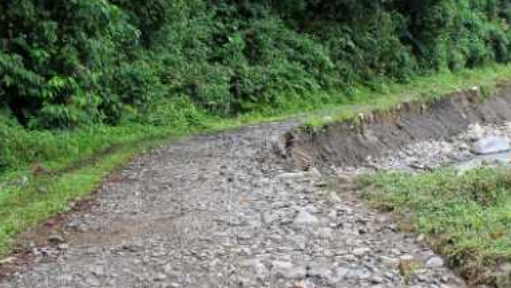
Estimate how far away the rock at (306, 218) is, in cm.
584.0
